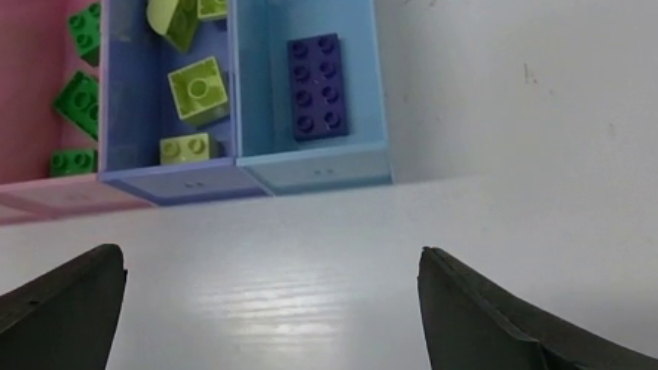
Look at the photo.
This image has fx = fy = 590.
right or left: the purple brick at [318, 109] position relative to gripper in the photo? Right
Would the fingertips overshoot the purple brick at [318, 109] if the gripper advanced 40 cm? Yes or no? Yes
